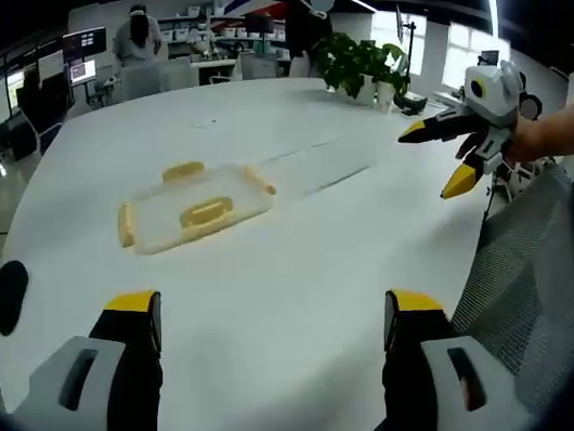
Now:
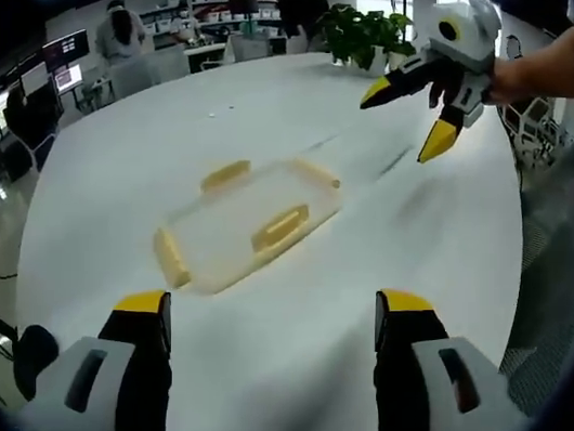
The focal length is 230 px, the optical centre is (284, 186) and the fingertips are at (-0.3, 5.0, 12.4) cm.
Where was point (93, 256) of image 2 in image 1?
[72, 220]
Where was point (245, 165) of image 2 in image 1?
[198, 165]
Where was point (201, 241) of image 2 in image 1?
[150, 217]
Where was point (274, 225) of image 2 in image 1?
[199, 209]
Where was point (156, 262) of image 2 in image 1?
[116, 228]
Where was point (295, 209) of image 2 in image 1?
[219, 199]
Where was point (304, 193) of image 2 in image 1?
[242, 193]
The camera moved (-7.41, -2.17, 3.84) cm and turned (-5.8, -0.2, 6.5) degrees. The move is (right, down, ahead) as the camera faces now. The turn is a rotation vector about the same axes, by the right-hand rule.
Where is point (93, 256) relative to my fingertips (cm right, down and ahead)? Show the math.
Match in image 1: (72, 220)
Lens distortion: too large to triangulate
Estimated depth ≈ 18.5 cm
Right of the camera ≈ -21.9 cm
Down from the camera ≈ 8.0 cm
From the fingertips = (right, down, depth) − fingertips = (-21.9, 8.0, 18.5) − (-0.3, 5.0, 12.4) = (-21.6, 3.0, 6.1) cm
If I closed now, would that point be between the fingertips? no
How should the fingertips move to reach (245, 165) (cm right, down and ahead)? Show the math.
Match in image 1: (198, 165)
Lens distortion: too large to triangulate
Estimated depth ≈ 24.9 cm
Right of the camera = (x − centre x) × depth / focal length = (245 − 284) × 24.9 / 230 = -4.2 cm
Down from the camera = (y − centre y) × depth / focal length = (165 − 186) × 24.9 / 230 = -2.3 cm
From the fingertips = (right, down, depth) − fingertips = (-4.2, -2.3, 24.9) − (-0.3, 5.0, 12.4) = (-3.9, -7.3, 12.5) cm
If I closed now, would that point be between the fingertips? no
